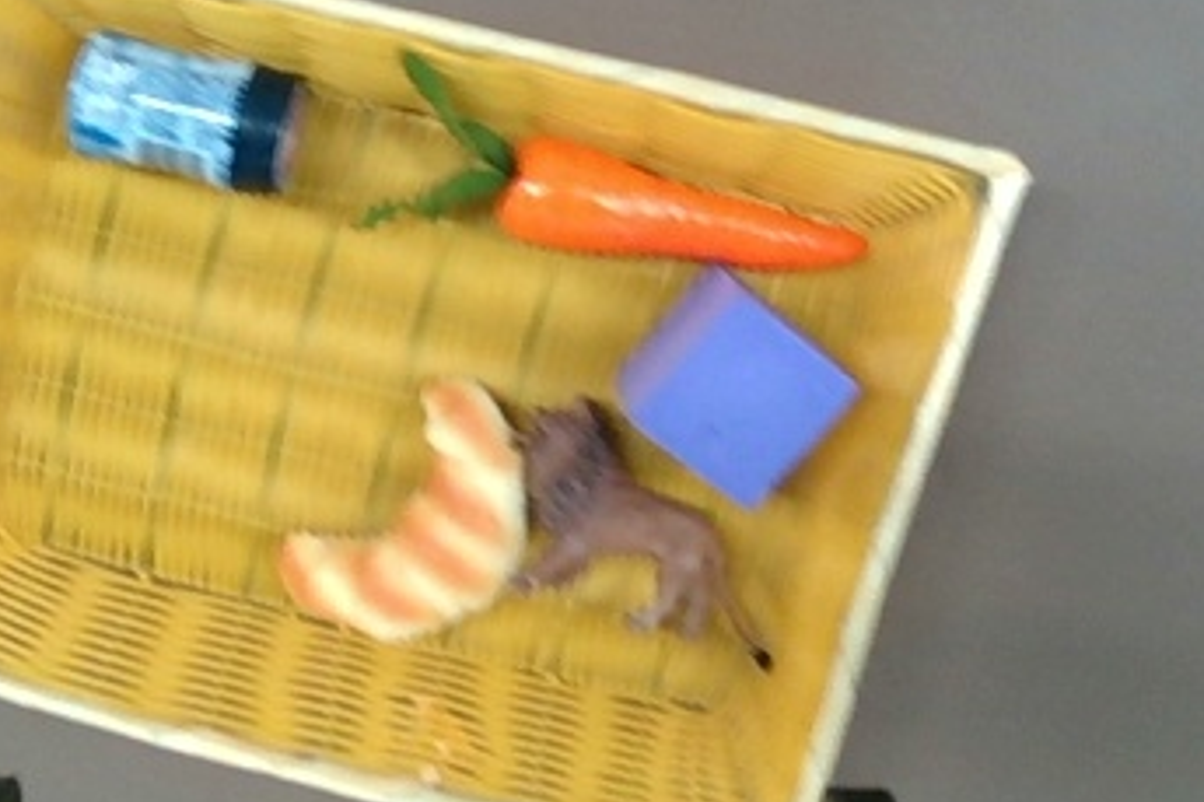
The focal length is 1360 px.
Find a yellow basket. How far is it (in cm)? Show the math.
Pixel: (141, 372)
Endpoints: (313, 781), (485, 33)
Span in the image = √((485 - 313)² + (781 - 33)²) = 768 px
Real span ≈ 29.3 cm
Depth = focal length · real span / span in the image = 1360 · 29.3 / 768 = 51.9 cm
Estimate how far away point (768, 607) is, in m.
0.558
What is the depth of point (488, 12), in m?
0.535
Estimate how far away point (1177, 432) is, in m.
0.553
